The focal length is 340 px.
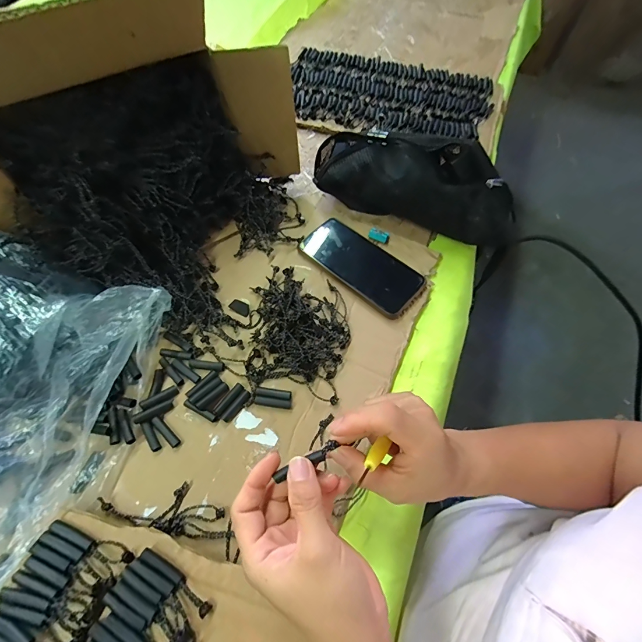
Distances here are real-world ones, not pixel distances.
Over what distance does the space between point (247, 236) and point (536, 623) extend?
1.467ft

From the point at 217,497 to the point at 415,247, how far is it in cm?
37.7

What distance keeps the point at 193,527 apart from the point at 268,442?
9.4 centimetres

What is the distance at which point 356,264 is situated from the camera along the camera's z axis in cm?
43.2

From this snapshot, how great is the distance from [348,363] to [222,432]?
15.0 centimetres

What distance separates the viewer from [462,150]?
1.377ft

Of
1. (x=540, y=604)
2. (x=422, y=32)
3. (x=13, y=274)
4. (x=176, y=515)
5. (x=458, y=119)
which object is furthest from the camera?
(x=422, y=32)

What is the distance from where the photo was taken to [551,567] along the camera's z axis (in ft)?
0.676

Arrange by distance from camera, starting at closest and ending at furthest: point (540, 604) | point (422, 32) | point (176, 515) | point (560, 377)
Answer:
1. point (540, 604)
2. point (176, 515)
3. point (422, 32)
4. point (560, 377)

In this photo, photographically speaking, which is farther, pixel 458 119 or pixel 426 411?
pixel 458 119

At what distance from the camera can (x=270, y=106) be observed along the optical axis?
423mm

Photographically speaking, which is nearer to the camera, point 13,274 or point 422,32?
point 13,274

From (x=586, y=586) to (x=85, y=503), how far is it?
14.69 inches

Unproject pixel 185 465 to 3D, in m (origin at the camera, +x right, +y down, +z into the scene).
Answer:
(-0.130, 0.138, 0.321)

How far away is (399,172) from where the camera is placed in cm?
41.8

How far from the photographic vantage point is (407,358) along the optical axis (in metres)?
0.395

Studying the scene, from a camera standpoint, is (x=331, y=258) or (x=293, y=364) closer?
(x=293, y=364)

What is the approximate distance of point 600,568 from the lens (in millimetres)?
191

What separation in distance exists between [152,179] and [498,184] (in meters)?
0.410

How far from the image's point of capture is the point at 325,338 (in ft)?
1.269

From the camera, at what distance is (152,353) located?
14.34 inches

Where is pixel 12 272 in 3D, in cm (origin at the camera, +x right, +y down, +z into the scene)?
(-30.4, -4.7, 33.0)

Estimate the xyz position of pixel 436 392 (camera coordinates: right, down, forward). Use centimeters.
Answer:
(13.0, 8.1, 37.9)
